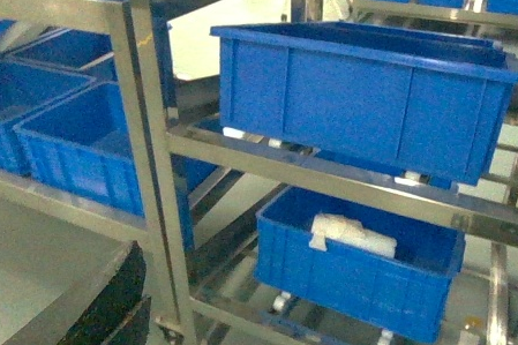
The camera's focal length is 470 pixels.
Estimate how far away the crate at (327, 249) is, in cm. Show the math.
Real span ≈ 40.6 cm
Edges: (257, 226), (447, 289)
Apparent span = √((447 - 257)² + (289 - 226)²) = 200 px
Distance from the camera = focal length × real span / apparent span = 470 × 40.6 / 200 = 95.4 cm
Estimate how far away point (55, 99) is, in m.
1.266
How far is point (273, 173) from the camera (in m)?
0.745
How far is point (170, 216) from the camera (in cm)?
92.0
